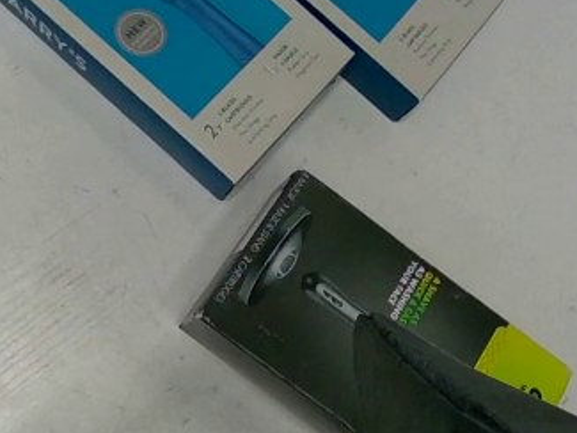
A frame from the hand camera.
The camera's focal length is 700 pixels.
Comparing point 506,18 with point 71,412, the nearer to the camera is point 71,412.
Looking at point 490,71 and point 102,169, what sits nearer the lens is point 102,169.
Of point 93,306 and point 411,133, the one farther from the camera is point 411,133.
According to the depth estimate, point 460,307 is 0.374 metres from the camera.
